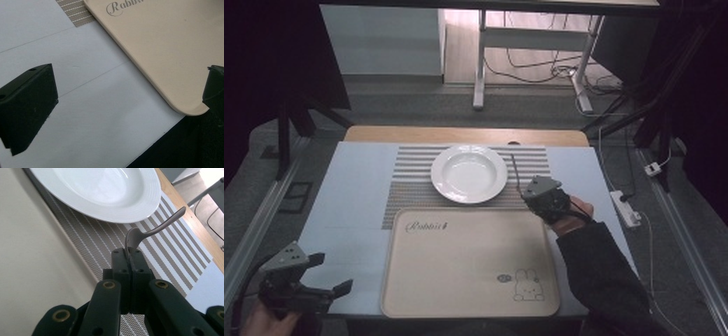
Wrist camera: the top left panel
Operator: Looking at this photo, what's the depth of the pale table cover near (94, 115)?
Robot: about 17.7 cm
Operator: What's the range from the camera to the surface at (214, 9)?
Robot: about 30.4 cm
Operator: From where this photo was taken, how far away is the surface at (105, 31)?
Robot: about 24.2 cm
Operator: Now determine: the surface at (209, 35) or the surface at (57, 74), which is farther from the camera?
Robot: the surface at (209, 35)
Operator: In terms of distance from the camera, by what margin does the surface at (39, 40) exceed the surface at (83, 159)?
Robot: about 5.9 cm
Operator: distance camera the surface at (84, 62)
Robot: about 20.9 cm
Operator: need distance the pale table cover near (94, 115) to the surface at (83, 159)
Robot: about 4.6 cm
